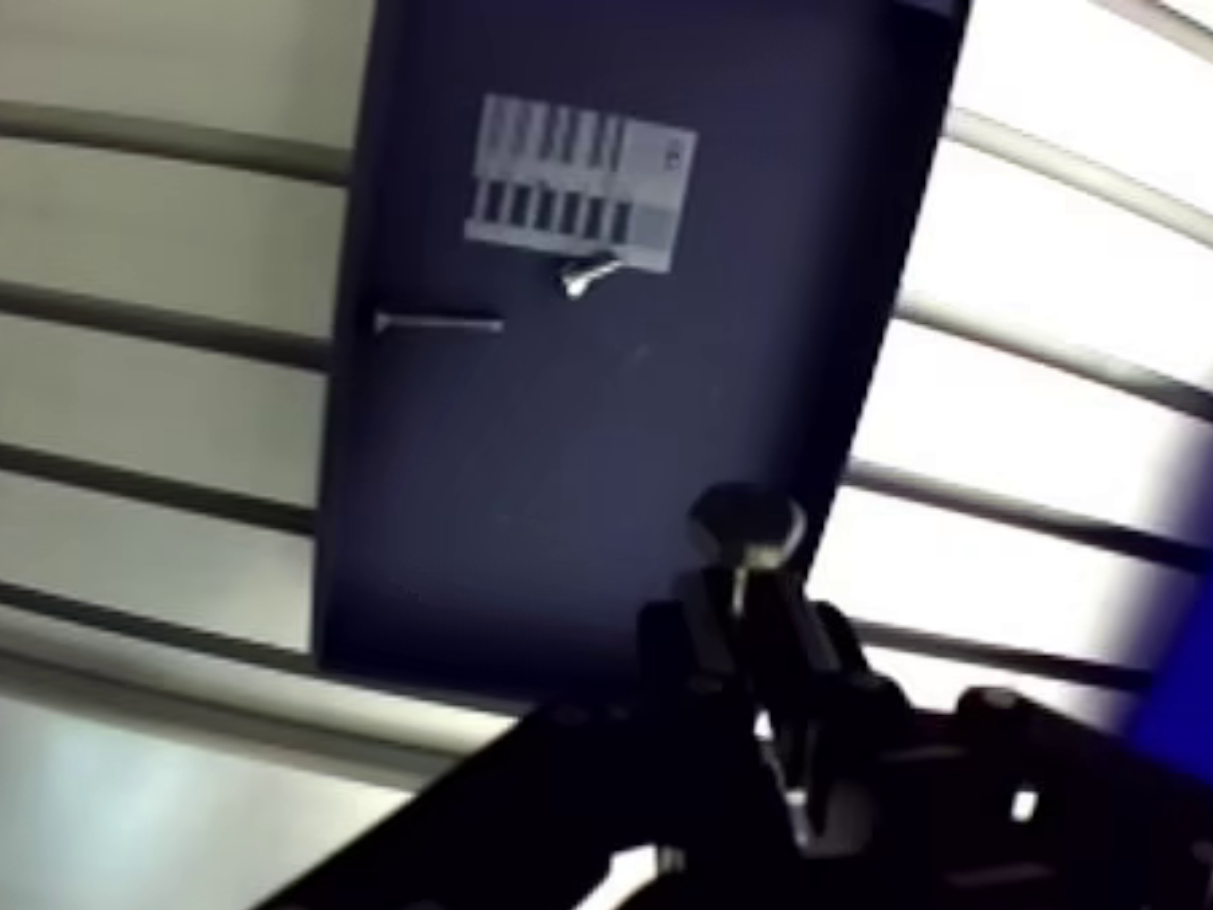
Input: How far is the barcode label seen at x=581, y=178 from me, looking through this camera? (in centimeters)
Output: It's roughly 23.5 centimeters from the lens.
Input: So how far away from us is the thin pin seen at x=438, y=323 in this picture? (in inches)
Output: Roughly 9.7 inches from the viewpoint.
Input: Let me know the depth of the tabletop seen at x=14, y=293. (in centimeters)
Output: It's about 25.6 centimeters away.
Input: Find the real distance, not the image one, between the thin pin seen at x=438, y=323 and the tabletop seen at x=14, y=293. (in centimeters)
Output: Somewhere around 12.4 centimeters.
